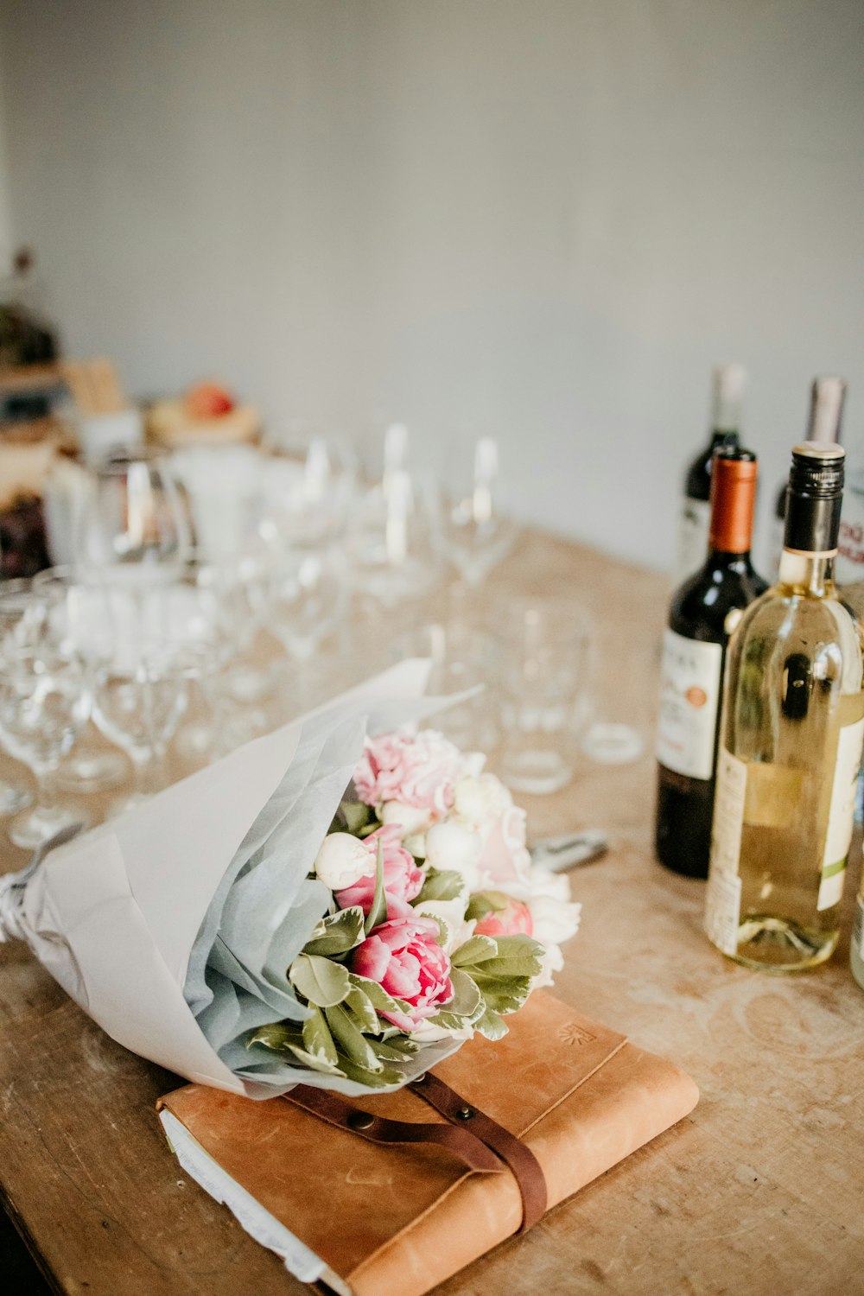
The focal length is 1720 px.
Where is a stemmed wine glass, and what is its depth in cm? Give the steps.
Pixel: (135, 554)
Edge pixels: (91, 790), (145, 447)
Apparent size = sqrt((145 - 91)^2 + (790 - 447)^2) = 347 px
True size: about 31.8 cm
Depth = focal length * true size / apparent size = 1720 * 31.8 / 347 = 157.6 cm
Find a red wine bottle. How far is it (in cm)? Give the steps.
Pixel: (702, 669)
Edge pixels: (671, 867), (733, 447)
Apparent size = sqrt((733 - 671)^2 + (867 - 447)^2) = 425 px
True size: about 28.4 cm
Depth = focal length * true size / apparent size = 1720 * 28.4 / 425 = 114.9 cm
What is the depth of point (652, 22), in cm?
174.0
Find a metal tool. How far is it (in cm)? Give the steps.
Pixel: (570, 849)
Edge pixels: (531, 858), (607, 841)
Apparent size = sqrt((607 - 531)^2 + (858 - 841)^2) = 78 px
True size: about 5.6 cm
Depth = focal length * true size / apparent size = 1720 * 5.6 / 78 = 123.5 cm
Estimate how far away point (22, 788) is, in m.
1.331
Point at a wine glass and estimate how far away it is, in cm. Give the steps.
Pixel: (139, 678)
Edge pixels: (139, 587), (142, 800)
Apparent size = sqrt((142 - 139)^2 + (800 - 587)^2) = 213 px
True size: about 15.4 cm
Depth = focal length * true size / apparent size = 1720 * 15.4 / 213 = 124.4 cm
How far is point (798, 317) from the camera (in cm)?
166.7
